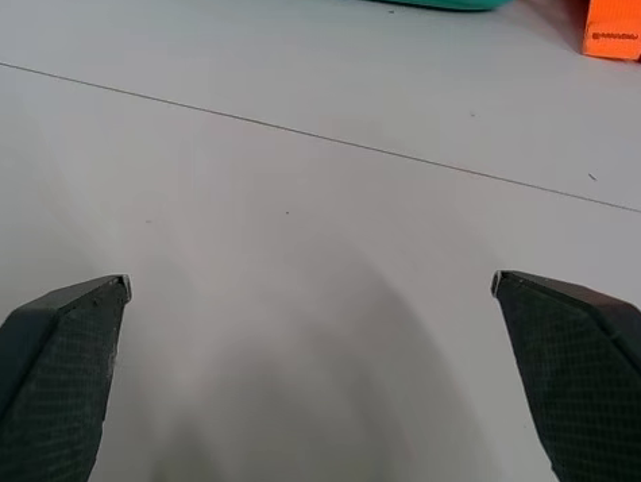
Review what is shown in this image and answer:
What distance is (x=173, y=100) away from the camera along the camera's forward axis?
20.4 centimetres

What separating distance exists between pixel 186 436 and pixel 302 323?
3.9 cm

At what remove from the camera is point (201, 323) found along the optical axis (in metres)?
0.127

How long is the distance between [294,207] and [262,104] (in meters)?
0.063

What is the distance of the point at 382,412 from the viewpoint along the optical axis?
11.4 cm

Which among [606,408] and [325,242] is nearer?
[606,408]

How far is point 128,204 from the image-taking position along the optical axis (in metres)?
0.158

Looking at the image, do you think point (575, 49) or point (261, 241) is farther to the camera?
point (575, 49)

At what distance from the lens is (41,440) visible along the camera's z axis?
0.062m

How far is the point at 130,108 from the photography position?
19.8cm

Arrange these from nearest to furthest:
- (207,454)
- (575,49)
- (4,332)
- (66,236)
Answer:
(4,332) < (207,454) < (66,236) < (575,49)

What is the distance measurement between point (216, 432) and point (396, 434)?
0.037 meters

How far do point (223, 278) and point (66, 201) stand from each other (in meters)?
0.057

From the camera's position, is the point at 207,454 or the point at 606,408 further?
the point at 207,454

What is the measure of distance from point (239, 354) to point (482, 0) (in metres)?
0.257

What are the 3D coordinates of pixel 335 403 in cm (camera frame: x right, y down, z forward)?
(0.3, 3.5, 11.4)

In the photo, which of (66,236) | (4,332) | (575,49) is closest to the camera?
(4,332)

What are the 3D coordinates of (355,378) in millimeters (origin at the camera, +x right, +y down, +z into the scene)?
(8, 31, 120)

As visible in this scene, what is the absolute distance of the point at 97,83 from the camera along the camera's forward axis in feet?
0.665

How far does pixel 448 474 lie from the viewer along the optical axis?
104 millimetres

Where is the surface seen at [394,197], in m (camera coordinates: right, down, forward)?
(0.024, -0.014, 0.177)

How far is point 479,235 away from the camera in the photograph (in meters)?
0.167

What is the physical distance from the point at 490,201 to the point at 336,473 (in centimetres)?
11.3
